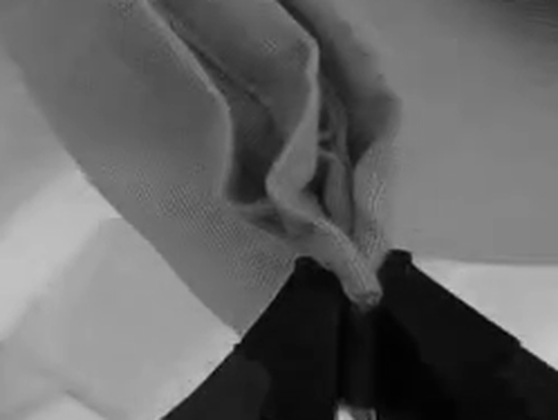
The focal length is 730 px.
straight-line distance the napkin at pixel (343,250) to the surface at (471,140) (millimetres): 110
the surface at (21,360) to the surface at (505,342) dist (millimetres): 162
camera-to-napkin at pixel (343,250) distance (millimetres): 103
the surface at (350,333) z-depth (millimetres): 91
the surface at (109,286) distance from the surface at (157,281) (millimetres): 13
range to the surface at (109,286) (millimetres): 201
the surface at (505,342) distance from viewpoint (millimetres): 75
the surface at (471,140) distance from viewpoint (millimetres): 200
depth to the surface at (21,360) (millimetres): 204
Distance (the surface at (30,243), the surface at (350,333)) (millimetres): 128
